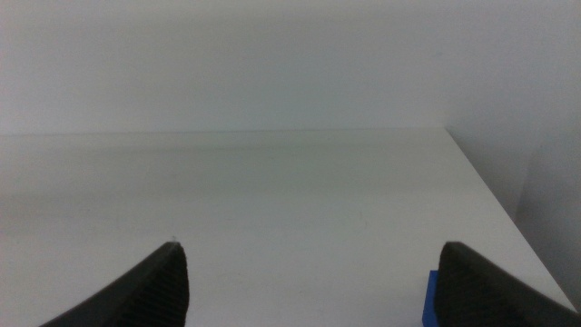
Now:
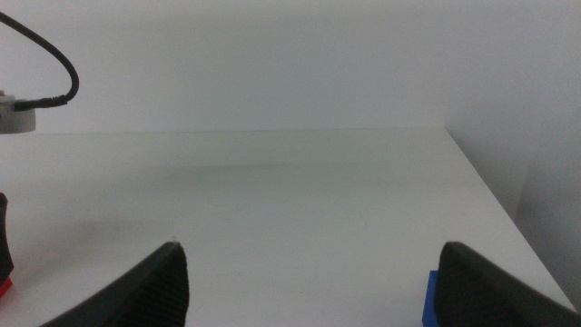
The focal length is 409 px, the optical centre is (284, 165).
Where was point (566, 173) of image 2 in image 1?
[567, 173]
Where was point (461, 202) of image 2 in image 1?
[461, 201]
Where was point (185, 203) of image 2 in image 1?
[184, 203]
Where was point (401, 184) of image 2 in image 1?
[401, 184]
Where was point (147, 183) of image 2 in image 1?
[146, 182]
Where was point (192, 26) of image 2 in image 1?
[192, 26]
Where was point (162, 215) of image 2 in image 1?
[161, 215]
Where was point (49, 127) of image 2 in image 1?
[48, 127]
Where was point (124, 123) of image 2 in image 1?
[124, 123]
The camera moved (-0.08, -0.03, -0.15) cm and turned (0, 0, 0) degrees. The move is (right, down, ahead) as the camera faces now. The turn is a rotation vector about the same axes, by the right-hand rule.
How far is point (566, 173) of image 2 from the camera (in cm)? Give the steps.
In image 1: (567, 173)
Lens distortion: small
With the camera's turn undone = (567, 173) rotated by (0, 0, 0) degrees = (567, 173)
Shift in x = 567 - 566 = 1 px, too small to triangulate
Depth by eye ≈ 57.0 cm
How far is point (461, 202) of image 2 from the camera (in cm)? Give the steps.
In image 1: (461, 201)
Lens distortion: small
With the camera's turn undone = (461, 201) rotated by (0, 0, 0) degrees = (461, 201)
Shift in y = 201 - 202 = -1 px, too small to triangulate
Depth by eye ≈ 46.1 cm
